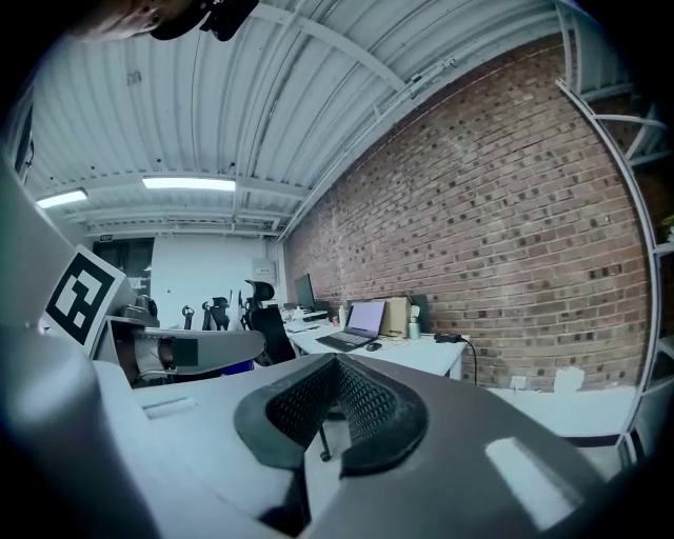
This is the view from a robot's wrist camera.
A string stretched from the surface at (384,328) to the surface at (451,159) would measure 121 cm.
Relative to the camera, the surface at (451,159) sits at a depth of 79 cm.
The surface at (384,328) sits 98 cm from the camera.
In this image, the depth of the surface at (232,243) is roughly 314 cm.
The surface at (365,179) sits 144 cm from the camera.
Weighing the surface at (296,162) against the surface at (381,206) for camera distance, the nearer is the surface at (381,206).
